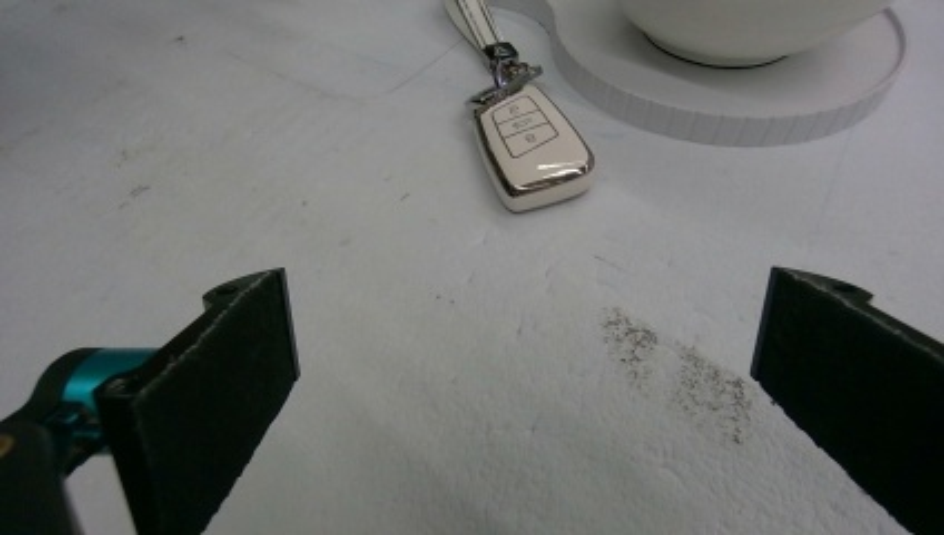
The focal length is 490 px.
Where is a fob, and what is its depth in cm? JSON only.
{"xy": [535, 152], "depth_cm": 19.5}
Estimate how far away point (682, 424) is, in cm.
14.2
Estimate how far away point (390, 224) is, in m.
0.199
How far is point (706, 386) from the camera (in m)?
0.148
